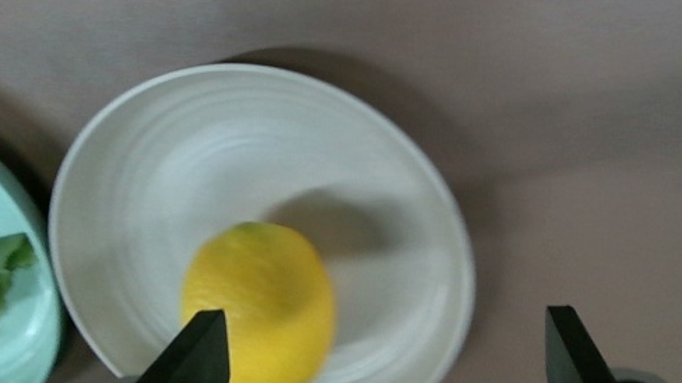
Q: Are my finger tips less than 4 inches off from the green plate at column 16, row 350?
[a] No
[b] Yes
A: [a]
Q: find the forward offset of the lemon from the fingertips along the gripper's pointing direction
[a] 1.5 inches
[b] 2.4 inches
A: [b]
Q: which way to nudge the arm for the lemon, left or right
[a] left
[b] right
A: [a]
